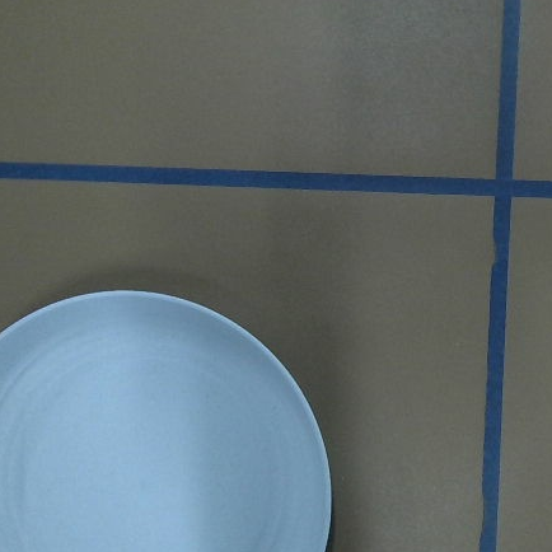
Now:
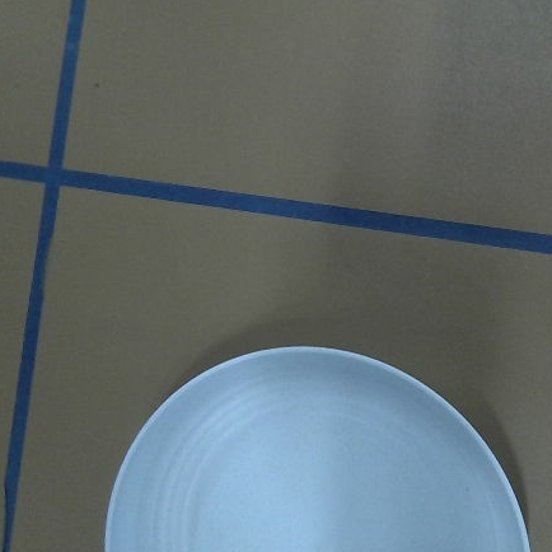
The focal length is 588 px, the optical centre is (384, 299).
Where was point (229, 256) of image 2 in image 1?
[32, 225]
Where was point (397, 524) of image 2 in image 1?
[216, 451]
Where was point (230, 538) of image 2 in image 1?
[59, 491]
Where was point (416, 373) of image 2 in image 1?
[221, 312]
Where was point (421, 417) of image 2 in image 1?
[223, 347]
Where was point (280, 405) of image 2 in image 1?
[93, 356]
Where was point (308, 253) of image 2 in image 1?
[107, 214]
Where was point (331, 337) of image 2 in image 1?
[138, 290]
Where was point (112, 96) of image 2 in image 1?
out of view
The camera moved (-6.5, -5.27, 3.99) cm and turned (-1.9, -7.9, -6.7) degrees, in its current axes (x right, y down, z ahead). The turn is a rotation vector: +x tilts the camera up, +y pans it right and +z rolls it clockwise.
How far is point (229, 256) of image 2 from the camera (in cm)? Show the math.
Match in image 1: (32, 225)
Lens distortion: small
Corrected for the turn = (32, 225) rotated by (1.9, 7.9, 6.7) degrees = (144, 177)
Parallax in x = 144 - 229 = -85 px
Pixels from centre = 144 - 384 = -240 px
Depth = (focal length · move right - pixels from centre · move ahead) / parallax = (588 · (-6.5) - (-240) · 3.99) / (-85) = (-3822 - (-957.6)) / (-85) = -2864.4 / (-85) = 33.7 cm
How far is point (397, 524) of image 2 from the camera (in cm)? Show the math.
Match in image 1: (216, 451)
Lens distortion: small
Corrected for the turn = (216, 451) rotated by (1.9, 7.9, 6.7) degrees = (287, 411)
Parallax in y = 411 - 524 = -113 px
Pixels from centre = 411 - 299 = 112 px
Depth = (focal length · move down - pixels from centre · move ahead) / parallax = (588 · (-5.27) - 112 · 3.99) / (-113) = (-3098.76 - 446.88) / (-113) = -3545.64 / (-113) = 31.4 cm
